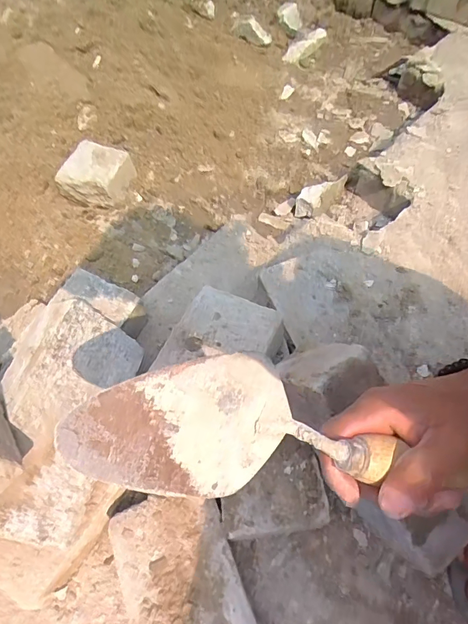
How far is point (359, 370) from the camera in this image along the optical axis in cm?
35.0

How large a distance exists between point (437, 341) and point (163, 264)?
0.436 metres

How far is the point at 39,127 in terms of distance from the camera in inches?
32.59

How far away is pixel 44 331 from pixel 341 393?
28.4 cm

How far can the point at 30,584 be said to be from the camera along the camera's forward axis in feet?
1.287

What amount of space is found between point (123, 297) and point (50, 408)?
0.206 meters

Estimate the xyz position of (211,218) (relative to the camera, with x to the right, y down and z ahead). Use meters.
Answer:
(-0.040, -0.166, 0.748)

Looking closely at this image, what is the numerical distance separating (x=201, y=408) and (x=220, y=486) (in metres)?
0.058

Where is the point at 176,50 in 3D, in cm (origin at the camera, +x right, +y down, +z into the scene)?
(-12.5, -57.0, 91.9)

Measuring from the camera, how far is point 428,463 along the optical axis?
9.33 inches

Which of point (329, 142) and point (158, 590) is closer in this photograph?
point (158, 590)

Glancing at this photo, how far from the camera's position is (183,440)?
0.232 metres

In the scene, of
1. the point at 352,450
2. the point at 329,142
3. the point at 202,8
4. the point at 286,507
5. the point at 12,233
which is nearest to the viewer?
the point at 352,450

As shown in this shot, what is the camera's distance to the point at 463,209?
664 mm

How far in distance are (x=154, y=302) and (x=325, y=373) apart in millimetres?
327

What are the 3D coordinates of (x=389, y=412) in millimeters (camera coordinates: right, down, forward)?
(95, 61, 259)

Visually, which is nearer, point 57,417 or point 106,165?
point 57,417

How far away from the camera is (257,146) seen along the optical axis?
2.743 ft

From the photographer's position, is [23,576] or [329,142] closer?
[23,576]

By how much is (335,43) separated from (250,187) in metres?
0.542

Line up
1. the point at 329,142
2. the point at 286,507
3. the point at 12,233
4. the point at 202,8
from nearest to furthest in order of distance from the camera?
the point at 286,507 < the point at 12,233 < the point at 329,142 < the point at 202,8

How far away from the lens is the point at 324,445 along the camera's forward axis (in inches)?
10.08

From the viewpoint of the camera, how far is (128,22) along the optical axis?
38.87 inches
